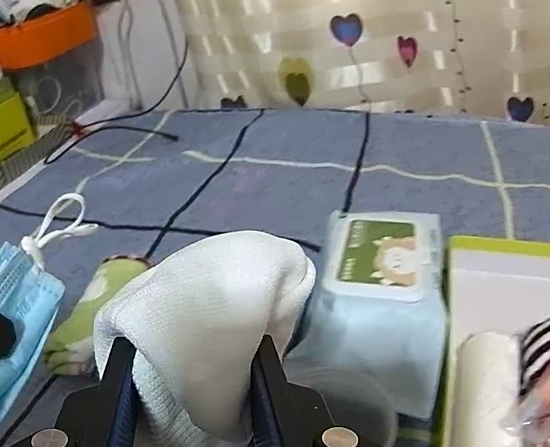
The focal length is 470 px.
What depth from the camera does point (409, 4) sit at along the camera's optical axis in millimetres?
616

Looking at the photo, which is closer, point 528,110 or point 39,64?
point 528,110

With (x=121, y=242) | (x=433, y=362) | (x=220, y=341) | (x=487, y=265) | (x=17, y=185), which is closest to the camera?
(x=220, y=341)

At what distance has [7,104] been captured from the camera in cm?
66.8

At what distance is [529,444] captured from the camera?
0.20 m

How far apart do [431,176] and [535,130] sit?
0.21 meters

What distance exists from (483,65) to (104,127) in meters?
0.61

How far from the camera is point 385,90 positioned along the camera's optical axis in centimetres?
66.0

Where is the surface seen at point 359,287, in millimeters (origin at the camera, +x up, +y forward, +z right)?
(-37, 269, 50)

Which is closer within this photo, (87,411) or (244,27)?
(87,411)

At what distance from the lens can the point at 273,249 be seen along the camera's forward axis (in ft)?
0.43

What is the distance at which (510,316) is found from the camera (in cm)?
32.4

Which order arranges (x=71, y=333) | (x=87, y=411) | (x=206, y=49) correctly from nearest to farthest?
(x=87, y=411), (x=71, y=333), (x=206, y=49)

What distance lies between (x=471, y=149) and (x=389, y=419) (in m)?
0.42

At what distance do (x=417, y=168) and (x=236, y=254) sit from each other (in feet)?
1.42

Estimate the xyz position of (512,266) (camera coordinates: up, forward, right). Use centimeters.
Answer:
(-3.4, 35.3, 19.9)

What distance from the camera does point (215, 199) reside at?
499mm

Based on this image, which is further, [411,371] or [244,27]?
[244,27]

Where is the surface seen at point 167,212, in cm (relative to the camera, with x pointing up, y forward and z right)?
(1.1, 48.7, -11.4)

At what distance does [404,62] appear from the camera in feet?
2.17

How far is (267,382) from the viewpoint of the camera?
99mm

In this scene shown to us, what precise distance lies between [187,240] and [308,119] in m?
0.29

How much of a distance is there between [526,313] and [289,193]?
0.27 meters
